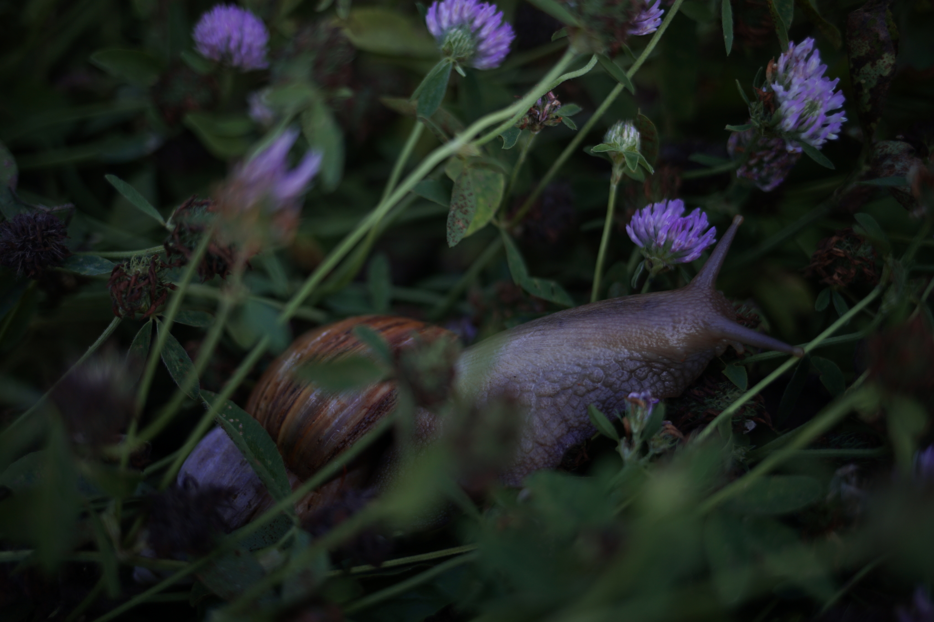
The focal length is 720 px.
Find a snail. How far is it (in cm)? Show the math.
Pixel: (497, 370)
Edges: (189, 459), (796, 347)
Apparent size = √((796 − 189)² + (459 − 347)²) = 617 px
Real size ≈ 16.9 cm
Distance = focal length × real size / apparent size = 720 × 16.9 / 617 = 19.7 cm
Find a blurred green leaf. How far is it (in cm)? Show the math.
Pixel: (253, 446)
Edges: (209, 391), (288, 493)
Apparent size = √((288 − 209)² + (493 − 391)²) = 129 px
Real size ≈ 3.1 cm
Distance = focal length × real size / apparent size = 720 × 3.1 / 129 = 17.3 cm
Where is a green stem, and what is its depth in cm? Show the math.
Pixel: (414, 179)
Edges: (279, 316), (680, 0)
Apparent size = √((680 − 279)² + (316 − 0)²) = 511 px
Real size ≈ 10.7 cm
Distance = focal length × real size / apparent size = 720 × 10.7 / 511 = 15.1 cm
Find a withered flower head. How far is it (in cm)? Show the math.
Pixel: (265, 195)
Edges: (235, 244), (297, 131)
Apparent size = √((297 − 235)² + (244 − 131)²) = 129 px
Real size ≈ 2.3 cm
Distance = focal length × real size / apparent size = 720 × 2.3 / 129 = 12.8 cm
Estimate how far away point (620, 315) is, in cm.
19.8
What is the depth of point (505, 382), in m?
0.201
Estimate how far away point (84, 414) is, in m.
0.133
